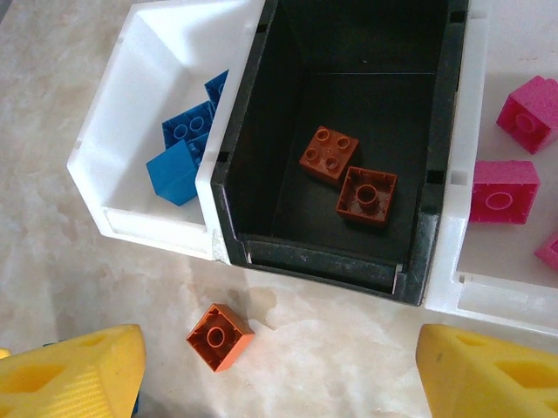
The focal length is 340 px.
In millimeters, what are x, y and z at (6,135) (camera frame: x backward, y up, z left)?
(-412, 94, 331)

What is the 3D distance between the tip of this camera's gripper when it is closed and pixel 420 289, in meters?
0.11

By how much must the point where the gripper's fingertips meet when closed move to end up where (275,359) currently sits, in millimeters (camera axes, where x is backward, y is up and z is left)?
(-139, -64, 3)

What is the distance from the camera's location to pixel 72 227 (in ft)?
1.09

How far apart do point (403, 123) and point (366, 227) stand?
0.268ft

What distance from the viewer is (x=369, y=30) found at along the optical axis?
22.6 cm

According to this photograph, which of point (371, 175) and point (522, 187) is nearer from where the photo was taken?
point (522, 187)

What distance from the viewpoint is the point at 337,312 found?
228 millimetres

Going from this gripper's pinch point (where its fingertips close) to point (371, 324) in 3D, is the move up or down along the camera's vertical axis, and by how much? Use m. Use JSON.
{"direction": "down", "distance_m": 0.036}

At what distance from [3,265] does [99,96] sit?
0.23 meters

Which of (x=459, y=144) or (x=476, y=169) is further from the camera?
(x=476, y=169)

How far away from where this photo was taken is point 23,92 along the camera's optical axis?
0.43 m

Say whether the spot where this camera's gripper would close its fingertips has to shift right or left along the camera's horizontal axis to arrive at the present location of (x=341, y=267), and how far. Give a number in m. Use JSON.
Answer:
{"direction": "right", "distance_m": 0.035}

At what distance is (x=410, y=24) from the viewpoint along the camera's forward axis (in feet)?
0.70

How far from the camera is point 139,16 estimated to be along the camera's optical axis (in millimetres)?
267

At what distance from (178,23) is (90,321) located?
0.26 metres

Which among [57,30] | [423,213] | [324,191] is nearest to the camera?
[423,213]

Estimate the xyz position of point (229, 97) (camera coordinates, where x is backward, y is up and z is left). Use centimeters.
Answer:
(-20.9, 7.0, 3.0)

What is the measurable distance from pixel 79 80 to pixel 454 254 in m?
0.43

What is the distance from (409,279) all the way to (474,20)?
135 mm

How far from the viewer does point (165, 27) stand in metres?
0.27

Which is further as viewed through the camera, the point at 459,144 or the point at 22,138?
the point at 22,138

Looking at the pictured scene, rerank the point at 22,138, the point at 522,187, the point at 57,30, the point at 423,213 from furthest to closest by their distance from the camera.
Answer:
the point at 57,30 → the point at 22,138 → the point at 522,187 → the point at 423,213

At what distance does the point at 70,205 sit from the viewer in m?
0.34

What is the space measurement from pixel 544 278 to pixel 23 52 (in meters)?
0.61

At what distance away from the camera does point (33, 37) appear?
457 mm

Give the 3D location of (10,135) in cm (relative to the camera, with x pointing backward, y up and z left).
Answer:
(-41.0, 9.4, 32.6)
